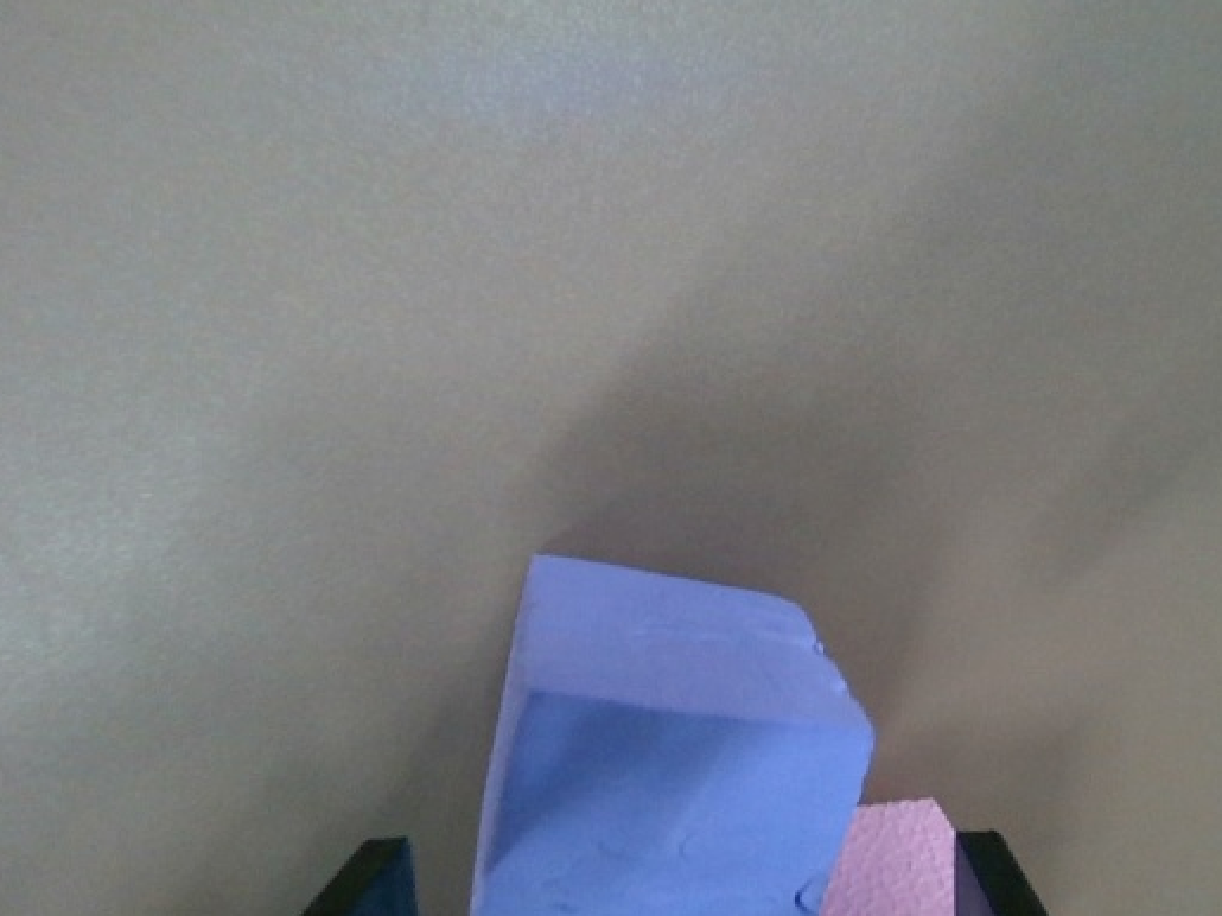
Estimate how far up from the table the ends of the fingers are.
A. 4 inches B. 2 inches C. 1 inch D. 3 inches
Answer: B.
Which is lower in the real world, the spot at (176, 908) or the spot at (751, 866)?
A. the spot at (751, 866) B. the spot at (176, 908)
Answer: B.
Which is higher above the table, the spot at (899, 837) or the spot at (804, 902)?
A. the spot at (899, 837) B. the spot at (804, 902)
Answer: B.
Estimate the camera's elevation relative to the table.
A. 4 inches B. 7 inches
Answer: B.
